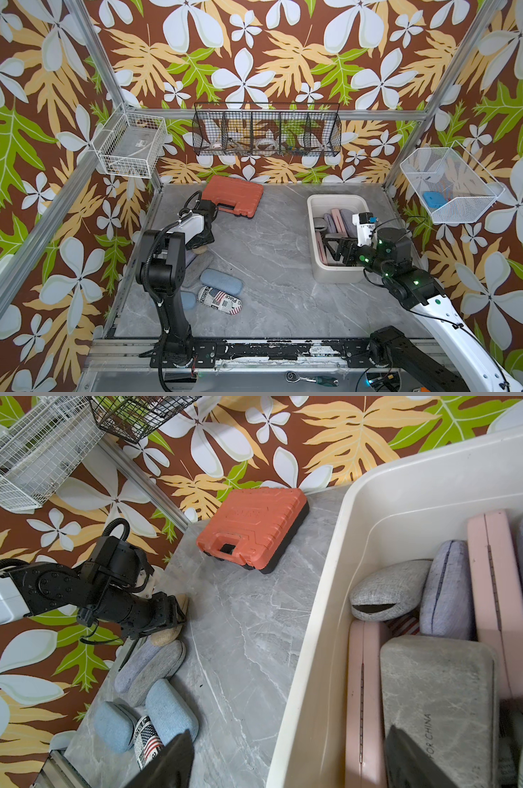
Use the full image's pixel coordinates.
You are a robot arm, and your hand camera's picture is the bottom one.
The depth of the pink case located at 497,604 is 19.1 cm.
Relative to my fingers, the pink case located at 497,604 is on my right.
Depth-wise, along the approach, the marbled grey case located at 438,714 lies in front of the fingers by 5.7 cm.
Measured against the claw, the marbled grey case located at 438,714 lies right.
